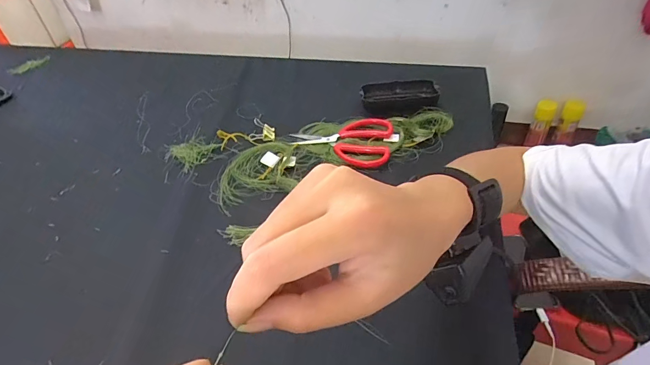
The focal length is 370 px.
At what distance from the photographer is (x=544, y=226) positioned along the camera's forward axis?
33.0cm

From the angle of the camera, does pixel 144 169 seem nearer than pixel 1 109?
Yes

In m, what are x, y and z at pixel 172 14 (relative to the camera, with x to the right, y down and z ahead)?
(-0.579, -0.641, 1.403)

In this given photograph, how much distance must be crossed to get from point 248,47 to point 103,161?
101.6 cm

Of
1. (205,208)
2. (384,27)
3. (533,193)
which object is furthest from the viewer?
(384,27)

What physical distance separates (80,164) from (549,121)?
4.385ft

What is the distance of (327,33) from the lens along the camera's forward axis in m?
1.21

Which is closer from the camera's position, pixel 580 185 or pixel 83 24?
pixel 580 185

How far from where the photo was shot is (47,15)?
6.788 feet

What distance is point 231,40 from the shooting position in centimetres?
140.0

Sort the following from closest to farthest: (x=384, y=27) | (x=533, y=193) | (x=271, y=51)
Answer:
1. (x=533, y=193)
2. (x=384, y=27)
3. (x=271, y=51)

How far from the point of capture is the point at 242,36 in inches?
53.67

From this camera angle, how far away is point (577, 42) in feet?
3.71

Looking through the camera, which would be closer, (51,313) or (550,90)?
(51,313)

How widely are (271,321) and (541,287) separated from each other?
428mm

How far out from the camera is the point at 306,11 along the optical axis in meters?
1.18

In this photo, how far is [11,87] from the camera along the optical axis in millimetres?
667

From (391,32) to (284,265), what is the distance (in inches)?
46.07

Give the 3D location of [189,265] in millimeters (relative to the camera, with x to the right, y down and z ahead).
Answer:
(-135, 83, 368)

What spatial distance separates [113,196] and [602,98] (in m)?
1.43

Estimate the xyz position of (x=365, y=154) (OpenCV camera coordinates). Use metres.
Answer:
(0.052, -0.035, 0.467)

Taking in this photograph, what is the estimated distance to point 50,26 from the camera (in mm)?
2093

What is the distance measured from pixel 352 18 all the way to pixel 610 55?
83.4cm
